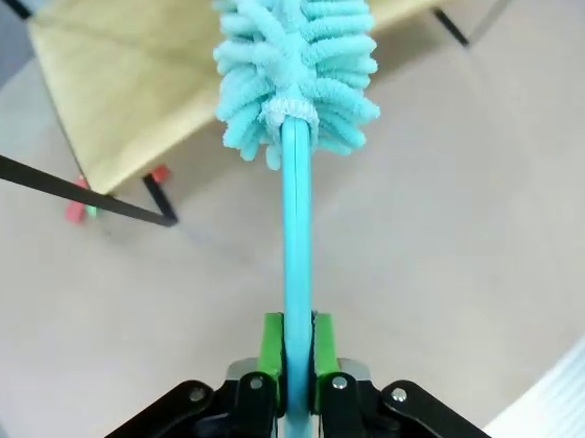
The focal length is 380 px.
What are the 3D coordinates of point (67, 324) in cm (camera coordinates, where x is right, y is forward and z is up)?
(-25.9, 37.1, -12.0)

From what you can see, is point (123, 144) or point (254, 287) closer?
point (123, 144)

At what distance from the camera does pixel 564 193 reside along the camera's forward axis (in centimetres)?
38.1

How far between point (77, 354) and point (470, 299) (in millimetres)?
443

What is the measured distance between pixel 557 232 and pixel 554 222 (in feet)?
0.040

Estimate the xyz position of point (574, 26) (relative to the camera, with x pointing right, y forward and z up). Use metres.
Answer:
(0.426, 0.406, 0.297)

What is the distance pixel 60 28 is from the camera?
23.9 cm

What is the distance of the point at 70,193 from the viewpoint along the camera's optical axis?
0.184 m

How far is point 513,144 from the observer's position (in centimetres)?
38.8

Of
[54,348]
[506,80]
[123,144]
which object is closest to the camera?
[123,144]

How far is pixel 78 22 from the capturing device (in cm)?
23.9

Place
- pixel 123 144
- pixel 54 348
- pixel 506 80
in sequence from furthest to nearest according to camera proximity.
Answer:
pixel 506 80
pixel 54 348
pixel 123 144

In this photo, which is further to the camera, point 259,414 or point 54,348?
point 54,348

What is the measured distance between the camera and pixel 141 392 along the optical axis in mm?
363

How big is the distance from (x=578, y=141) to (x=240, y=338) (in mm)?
480

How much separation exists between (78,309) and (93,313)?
20 mm

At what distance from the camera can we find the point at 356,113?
13.4cm

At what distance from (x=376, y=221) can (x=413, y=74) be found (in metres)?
0.177

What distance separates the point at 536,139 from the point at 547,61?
5.04 inches

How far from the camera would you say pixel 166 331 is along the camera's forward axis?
14.57 inches

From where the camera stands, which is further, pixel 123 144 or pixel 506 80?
pixel 506 80

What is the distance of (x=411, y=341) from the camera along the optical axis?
0.367 meters

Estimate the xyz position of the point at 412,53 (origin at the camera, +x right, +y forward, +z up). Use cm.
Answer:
(13.9, 40.1, 19.4)
